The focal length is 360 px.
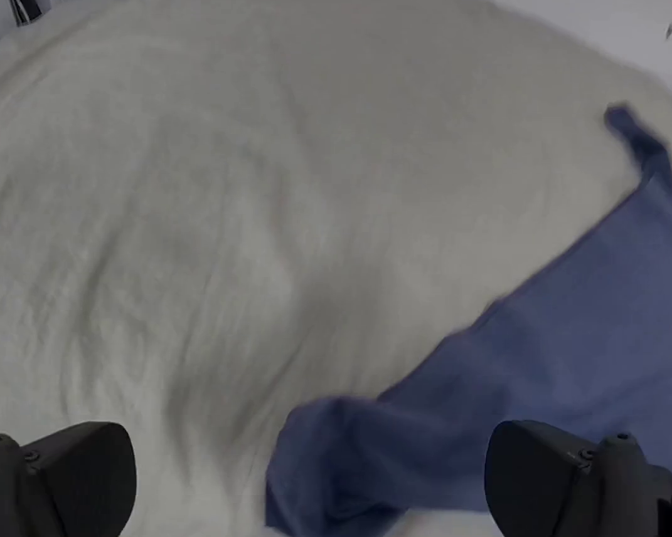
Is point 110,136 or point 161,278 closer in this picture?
point 161,278

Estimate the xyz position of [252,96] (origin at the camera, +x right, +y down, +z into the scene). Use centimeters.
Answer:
(-7.5, -15.8, 29.6)

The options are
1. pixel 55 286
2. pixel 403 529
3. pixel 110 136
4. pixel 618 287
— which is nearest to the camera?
pixel 403 529

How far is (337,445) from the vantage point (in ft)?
0.517

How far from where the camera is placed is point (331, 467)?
0.501 ft

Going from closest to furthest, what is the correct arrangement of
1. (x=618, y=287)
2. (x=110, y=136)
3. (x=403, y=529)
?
(x=403, y=529) < (x=618, y=287) < (x=110, y=136)

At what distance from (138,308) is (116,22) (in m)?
0.507

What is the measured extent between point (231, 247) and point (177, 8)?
1.581 ft

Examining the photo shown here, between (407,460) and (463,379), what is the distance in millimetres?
54

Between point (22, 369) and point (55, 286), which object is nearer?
point (22, 369)

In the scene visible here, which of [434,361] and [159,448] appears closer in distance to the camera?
[159,448]

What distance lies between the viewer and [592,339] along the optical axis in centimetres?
20.3

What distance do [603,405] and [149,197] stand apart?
13.31 inches

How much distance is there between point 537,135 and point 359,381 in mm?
317

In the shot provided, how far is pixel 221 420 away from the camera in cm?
15.9

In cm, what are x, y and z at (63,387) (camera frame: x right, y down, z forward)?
(-14.8, 6.7, 15.0)

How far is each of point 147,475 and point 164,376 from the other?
53mm

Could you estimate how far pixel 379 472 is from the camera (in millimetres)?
153

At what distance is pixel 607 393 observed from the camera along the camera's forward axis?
0.183 m

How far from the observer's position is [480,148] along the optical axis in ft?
0.968

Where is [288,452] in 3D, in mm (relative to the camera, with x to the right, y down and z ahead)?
(-21, 87, 153)

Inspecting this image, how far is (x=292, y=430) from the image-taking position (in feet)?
0.522

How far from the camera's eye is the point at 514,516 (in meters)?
0.068
